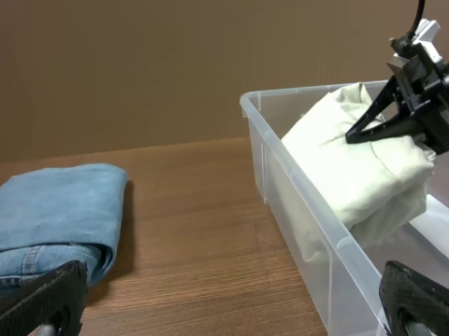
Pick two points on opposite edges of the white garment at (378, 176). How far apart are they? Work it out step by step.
True span ≈ 16.2 cm
Edge pixels: (319, 102), (412, 217)
Apparent span = sqrt((412 - 319)^2 + (217 - 102)^2) = 148 px
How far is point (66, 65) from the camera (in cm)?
51.4
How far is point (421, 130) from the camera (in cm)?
26.9
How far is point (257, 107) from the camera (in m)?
0.431
